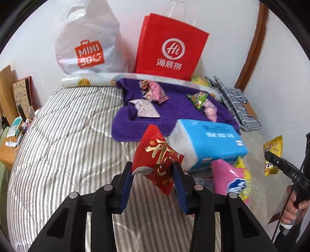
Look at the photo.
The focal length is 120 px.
Looking through the camera, the blue tissue pack @ (209, 143) is about 17.3cm away.
Looking through the camera, the striped bed @ (68, 135) is about 18.8cm away.
Looking through the camera, the spot at pixel (66, 195) is about 12.0cm away.
Looking through the camera, the red snack packet @ (156, 157) is about 10.7cm away.
Looking through the camera, the spot at pixel (72, 68) is about 27.4cm away.
Looking through the camera, the spot at pixel (130, 232) is about 11.2cm away.
